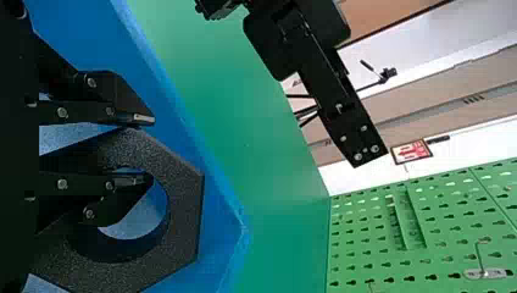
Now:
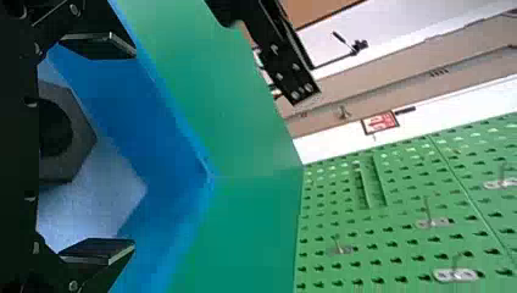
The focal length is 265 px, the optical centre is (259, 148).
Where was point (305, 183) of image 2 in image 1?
[333, 217]
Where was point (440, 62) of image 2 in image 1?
[474, 89]
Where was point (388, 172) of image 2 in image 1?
[426, 209]
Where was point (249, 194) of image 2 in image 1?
[277, 234]
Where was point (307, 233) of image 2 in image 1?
[338, 275]
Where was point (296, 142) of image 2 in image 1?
[322, 170]
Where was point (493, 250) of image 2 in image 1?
out of view
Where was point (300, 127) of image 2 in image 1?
[325, 155]
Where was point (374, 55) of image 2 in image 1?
[403, 81]
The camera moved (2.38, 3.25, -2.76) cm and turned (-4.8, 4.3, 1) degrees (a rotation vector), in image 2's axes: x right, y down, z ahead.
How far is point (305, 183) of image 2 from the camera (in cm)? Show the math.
Match in image 1: (333, 217)
Lens distortion: small
With the camera's turn undone = (333, 217) rotated by (4.8, -4.3, -1) degrees = (312, 192)
Disparity in y = 192 - 183 = 9 px, too small to triangulate
Estimated depth ≈ 107.4 cm
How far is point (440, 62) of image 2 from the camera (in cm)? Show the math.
Match in image 1: (474, 89)
Lens distortion: small
With the camera's turn undone = (474, 89) rotated by (4.8, -4.3, -1) degrees = (446, 66)
Disparity in x = 446 - 440 = 6 px, too small to triangulate
Estimated depth ≈ 170.3 cm
